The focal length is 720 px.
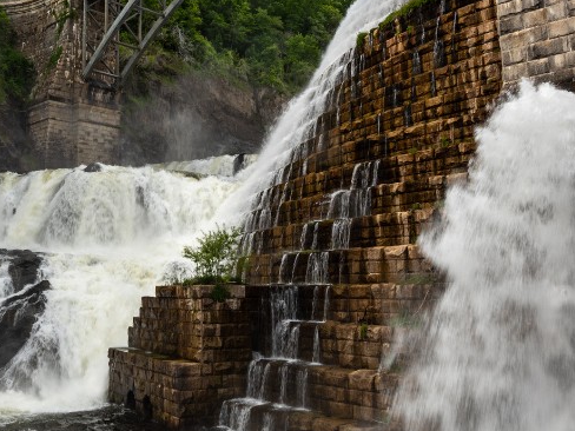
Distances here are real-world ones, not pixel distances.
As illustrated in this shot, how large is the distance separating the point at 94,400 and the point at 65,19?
23526mm

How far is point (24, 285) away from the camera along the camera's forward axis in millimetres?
16108

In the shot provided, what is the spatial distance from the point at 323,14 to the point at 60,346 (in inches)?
1740

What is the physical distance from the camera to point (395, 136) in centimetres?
1293

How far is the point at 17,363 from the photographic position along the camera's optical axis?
1410 centimetres

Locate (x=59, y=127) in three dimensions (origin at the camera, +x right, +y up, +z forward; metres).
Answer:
(-10.25, 3.92, 30.75)

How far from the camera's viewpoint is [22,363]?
1407 centimetres

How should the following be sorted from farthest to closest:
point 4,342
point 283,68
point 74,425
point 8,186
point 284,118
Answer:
1. point 283,68
2. point 8,186
3. point 284,118
4. point 4,342
5. point 74,425

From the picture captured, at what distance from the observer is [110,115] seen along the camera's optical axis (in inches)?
1284

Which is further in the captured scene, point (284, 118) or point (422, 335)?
point (284, 118)

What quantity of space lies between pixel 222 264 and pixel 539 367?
6.30 metres

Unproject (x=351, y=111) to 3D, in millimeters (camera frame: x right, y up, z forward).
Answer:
(1191, 2072, 14319)

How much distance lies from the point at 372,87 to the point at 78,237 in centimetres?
1219

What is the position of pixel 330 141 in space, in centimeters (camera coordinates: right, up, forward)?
(80, 151, 1470)

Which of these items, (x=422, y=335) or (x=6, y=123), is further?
(x=6, y=123)

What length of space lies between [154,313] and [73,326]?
3.30 metres

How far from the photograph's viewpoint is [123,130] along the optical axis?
33.6m

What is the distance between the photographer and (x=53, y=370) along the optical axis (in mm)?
14018

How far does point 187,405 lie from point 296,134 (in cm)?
820

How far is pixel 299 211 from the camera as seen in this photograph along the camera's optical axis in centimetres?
1385

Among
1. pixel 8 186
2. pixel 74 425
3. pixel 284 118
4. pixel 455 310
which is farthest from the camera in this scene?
pixel 8 186

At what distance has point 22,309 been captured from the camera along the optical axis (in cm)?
1495

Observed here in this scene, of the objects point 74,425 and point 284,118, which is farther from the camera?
point 284,118
